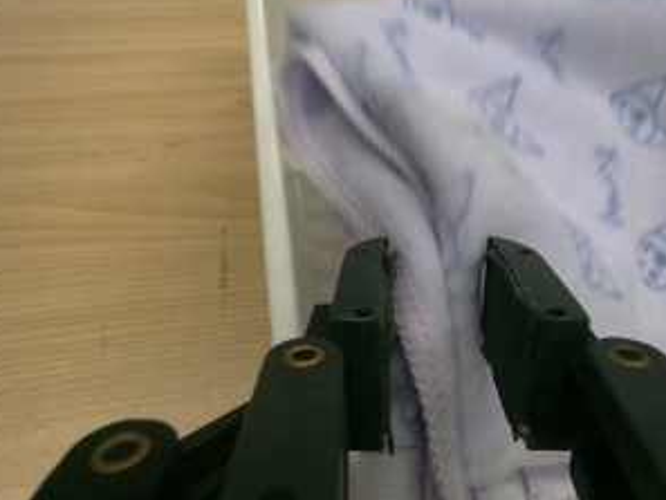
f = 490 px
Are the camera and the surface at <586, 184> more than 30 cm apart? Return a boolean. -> False
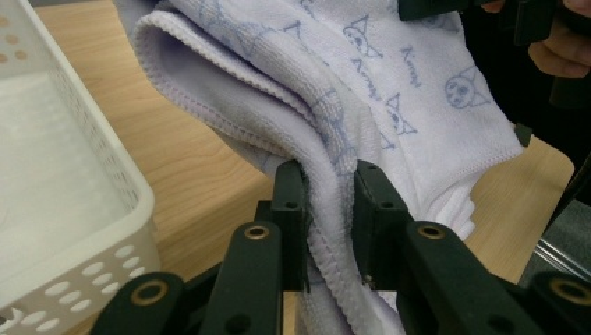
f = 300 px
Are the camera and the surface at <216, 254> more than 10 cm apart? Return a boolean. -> True
